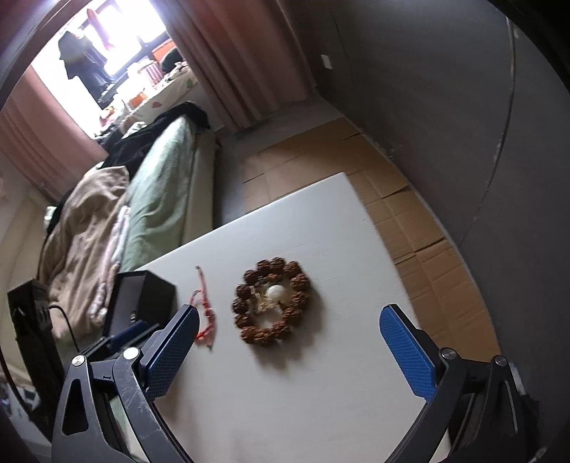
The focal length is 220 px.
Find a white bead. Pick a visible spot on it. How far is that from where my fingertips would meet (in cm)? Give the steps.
Where the fingertips would meet: pixel (289, 305), depth ≈ 12.9 cm
White bead: pixel (276, 293), depth ≈ 21.2 cm
Forward = object depth − fingertip depth = 21.2 − 12.9 = 8.3 cm
Right of the fingertips ≈ -1.3 cm
Down from the fingertips ≈ 1.1 cm
Straight-line distance = √(forward² + right² + down²) = √(8.3² + (-1.3)² + 1.1²) = 8.5 cm
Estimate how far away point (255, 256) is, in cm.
26.9
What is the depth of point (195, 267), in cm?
30.1
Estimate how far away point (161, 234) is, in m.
0.54
